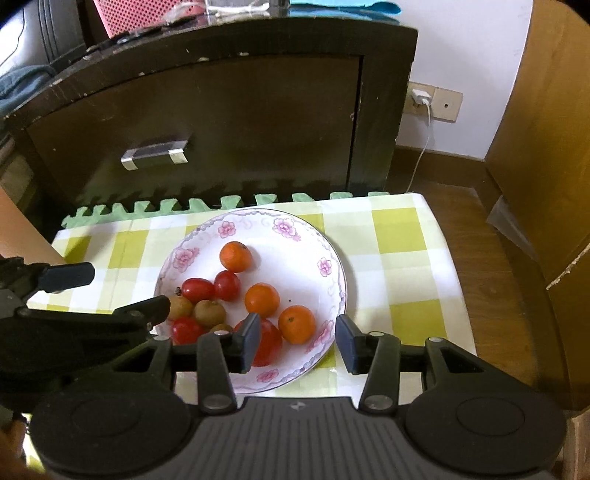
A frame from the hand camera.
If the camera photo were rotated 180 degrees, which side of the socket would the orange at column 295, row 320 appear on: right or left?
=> Right.
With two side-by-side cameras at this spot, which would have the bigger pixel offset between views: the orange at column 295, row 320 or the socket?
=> The orange.
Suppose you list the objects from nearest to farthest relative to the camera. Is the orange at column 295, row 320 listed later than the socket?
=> No.
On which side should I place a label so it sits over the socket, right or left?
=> Right.
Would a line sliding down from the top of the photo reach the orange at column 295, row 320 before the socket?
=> No.
